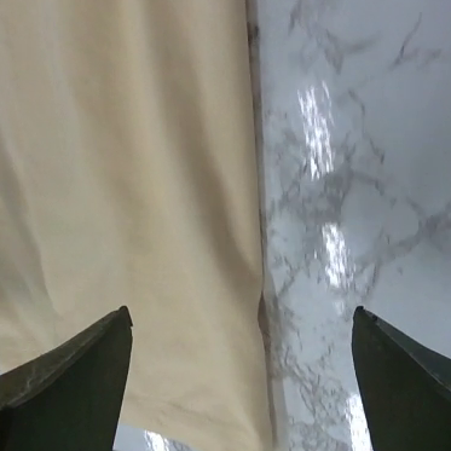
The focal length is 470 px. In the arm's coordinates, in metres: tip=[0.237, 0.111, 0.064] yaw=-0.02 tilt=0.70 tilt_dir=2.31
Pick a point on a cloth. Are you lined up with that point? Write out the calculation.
Cloth: at (77, 96)
Where the gripper would land if lowered vertically: (306, 264)
Gap right in the picture ≈ -0.116 m
Gap up in the picture ≈ 0.063 m
Picture right, in the arm's axes = (cos(yaw), sin(yaw)) = (cos(-0.02), sin(-0.02)) = (1.000, -0.020)
Picture up, in the arm's axes = (-sin(yaw), cos(yaw)) = (0.020, 1.000)
Move = gap right · picture right + gap up · picture up = -0.116 · (1.000, -0.020) + 0.063 · (0.020, 1.000) = (-0.115, 0.065) m
Target = tip + move = (0.237, 0.111) + (-0.115, 0.065) = (0.122, 0.176) m
Length of the move = √((-0.115)² + 0.065²) = 0.132 m
Lined up (within 0.02 m)? 0.132 ≥ 0.02, so no
